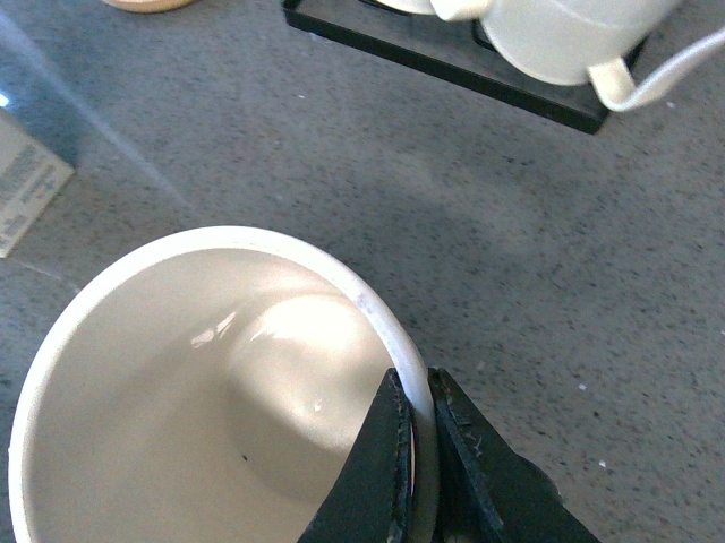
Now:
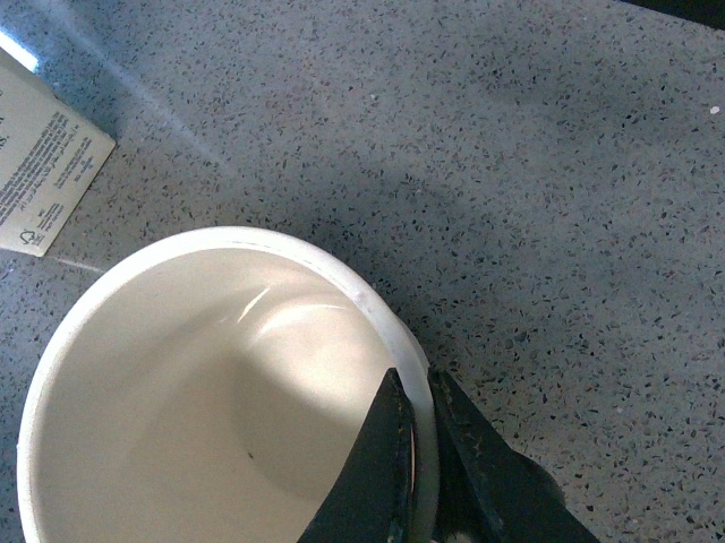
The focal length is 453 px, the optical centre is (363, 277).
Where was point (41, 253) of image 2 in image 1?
[4, 255]
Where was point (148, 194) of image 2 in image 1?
[99, 210]
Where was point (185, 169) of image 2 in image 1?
[129, 192]
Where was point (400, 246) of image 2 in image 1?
hidden
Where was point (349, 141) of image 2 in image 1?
[257, 175]
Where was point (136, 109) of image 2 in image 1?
[93, 145]
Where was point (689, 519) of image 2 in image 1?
hidden
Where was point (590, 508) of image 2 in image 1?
hidden
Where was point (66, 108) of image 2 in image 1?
[36, 142]
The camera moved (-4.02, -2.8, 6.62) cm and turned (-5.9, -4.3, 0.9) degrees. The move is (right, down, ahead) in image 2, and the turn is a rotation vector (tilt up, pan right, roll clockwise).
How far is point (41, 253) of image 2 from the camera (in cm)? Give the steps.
Match in image 1: (4, 255)
Lens distortion: small
Corrected for the turn = (4, 255) rotated by (5.9, 4.3, -0.9) degrees = (53, 215)
Parallax in y = 215 - 253 = -38 px
Pixels from centre = 215 - 277 = -62 px
Depth = (focal length * move down - pixels from centre * move ahead) / parallax = (453 * (-2.8) - (-62) * 6.62) / (-38) = (-1268.4 - (-410.44)) / (-38) = -857.96 / (-38) = 22.6 cm
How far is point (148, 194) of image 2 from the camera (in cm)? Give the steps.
Match in image 1: (99, 210)
Lens distortion: small
Corrected for the turn = (99, 210) rotated by (5.9, 4.3, -0.9) degrees = (137, 169)
Parallax in y = 169 - 194 = -25 px
Pixels from centre = 169 - 277 = -108 px
Depth = (focal length * move down - pixels from centre * move ahead) / parallax = (453 * (-2.8) - (-108) * 6.62) / (-25) = (-1268.4 - (-714.96)) / (-25) = -553.44 / (-25) = 22.1 cm
